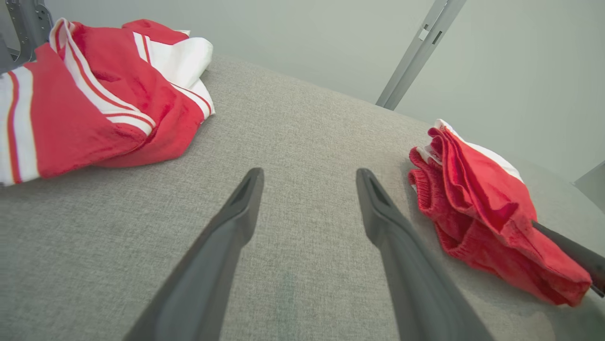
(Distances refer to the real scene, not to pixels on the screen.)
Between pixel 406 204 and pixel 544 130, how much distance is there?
963 millimetres

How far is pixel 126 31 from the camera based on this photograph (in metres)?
0.24

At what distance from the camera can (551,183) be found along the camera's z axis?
1.442 feet

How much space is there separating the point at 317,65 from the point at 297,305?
63.5cm

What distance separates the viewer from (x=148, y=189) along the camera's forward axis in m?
0.16

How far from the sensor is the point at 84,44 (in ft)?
0.67

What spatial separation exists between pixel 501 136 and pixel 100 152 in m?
1.08

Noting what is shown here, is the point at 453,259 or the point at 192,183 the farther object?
the point at 453,259

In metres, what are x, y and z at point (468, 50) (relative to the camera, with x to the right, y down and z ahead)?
(0.461, -0.315, 0.630)

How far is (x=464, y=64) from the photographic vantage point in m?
0.65

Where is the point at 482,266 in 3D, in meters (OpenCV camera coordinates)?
(0.153, 0.089, 0.193)

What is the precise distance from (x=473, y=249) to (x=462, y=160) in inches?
3.08

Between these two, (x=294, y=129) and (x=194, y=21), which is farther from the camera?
(x=194, y=21)

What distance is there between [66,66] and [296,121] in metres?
0.22

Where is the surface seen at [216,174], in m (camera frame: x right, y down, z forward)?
(-0.072, 0.009, 0.188)

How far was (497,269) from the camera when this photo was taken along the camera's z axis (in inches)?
7.34

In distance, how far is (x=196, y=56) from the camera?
0.839ft

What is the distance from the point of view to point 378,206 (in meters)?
0.08

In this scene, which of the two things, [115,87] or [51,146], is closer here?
[51,146]

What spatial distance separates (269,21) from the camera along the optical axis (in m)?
0.59

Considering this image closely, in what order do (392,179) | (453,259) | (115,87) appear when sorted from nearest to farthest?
(115,87) → (453,259) → (392,179)

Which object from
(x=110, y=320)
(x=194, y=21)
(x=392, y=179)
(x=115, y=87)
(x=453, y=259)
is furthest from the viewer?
(x=194, y=21)

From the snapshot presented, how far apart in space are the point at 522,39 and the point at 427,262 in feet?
2.84
